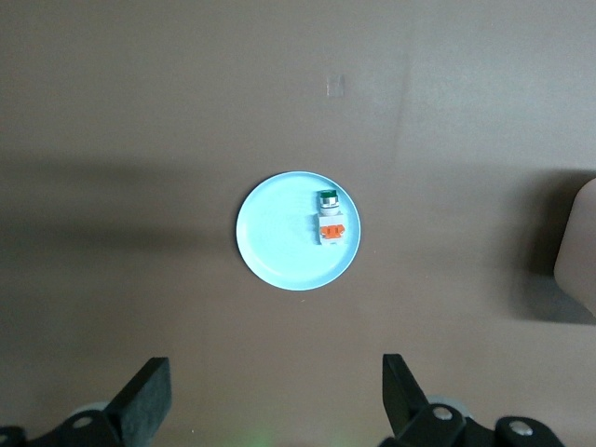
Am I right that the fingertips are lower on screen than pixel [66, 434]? no
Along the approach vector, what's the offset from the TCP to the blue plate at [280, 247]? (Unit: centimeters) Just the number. 39.1
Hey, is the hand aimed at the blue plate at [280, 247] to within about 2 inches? yes
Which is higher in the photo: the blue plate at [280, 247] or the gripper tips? the blue plate at [280, 247]
